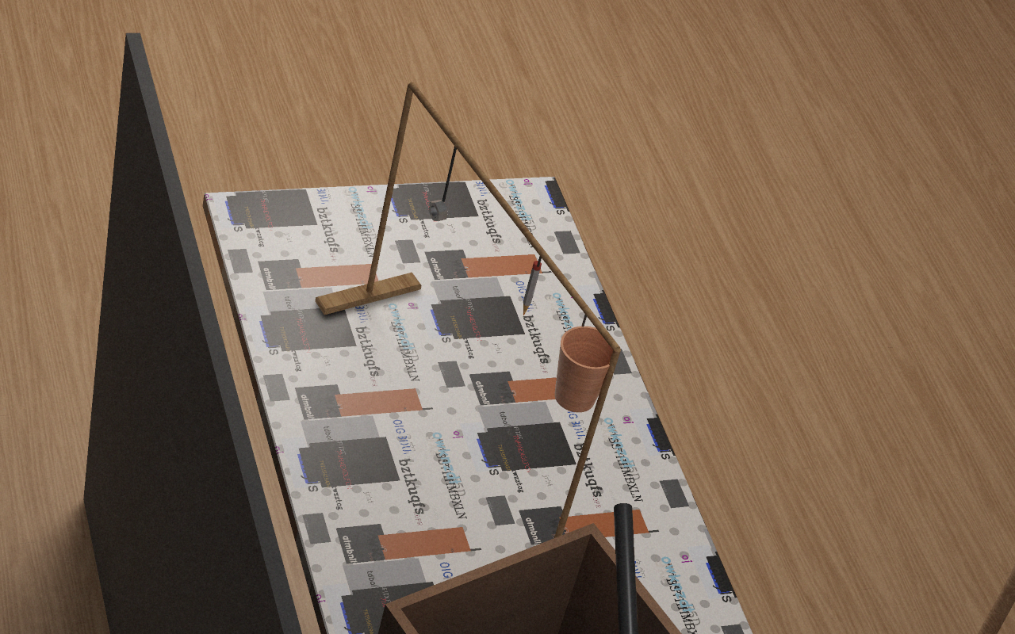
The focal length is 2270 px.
**Question:** The cup at 581,368 from the spot at pixel 553,450, distance? Answer in m. Reply in plain English.
**Answer:** Measured point to point, the cup at 581,368 and the spot at pixel 553,450 are 0.42 metres apart.

**Question:** What distance separates the cup at 581,368 from the camera? Answer in m. Reply in plain English.
**Answer:** Along the camera's viewing axis, the cup at 581,368 is 2.74 metres out.

**Question:** Would you say the spot at pixel 507,487 sits under 4.1 metres away from the camera? Return a boolean.
**Answer:** true

**Question:** Find the distance between the pencil at 531,286 and the camera. Answer in m. Reply in plain English.
**Answer:** The depth of the pencil at 531,286 is 2.88 metres.

**Question:** Range to the nut at 438,210? Answer in m. Reply in plain English.
**Answer:** The nut at 438,210 is at a depth of 3.02 metres.

**Question:** How far away does the spot at pixel 572,494 sit from the point where this was shot? Answer in m. Reply in plain English.
**Answer:** Looking through the camera, the spot at pixel 572,494 is about 2.91 metres away.

**Question:** Compute the norm of the vector from the pencil at 531,286 to the nut at 438,210. Answer in m. Reply in plain English.
**Answer:** distance from the pencil at 531,286 to the nut at 438,210 is roughly 0.22 metres

**Question:** please estimate depth for the spot at pixel 499,584
Answer in m. Reply in plain English.
**Answer:** The distance from the camera to the spot at pixel 499,584 comes out to 2.71 metres.

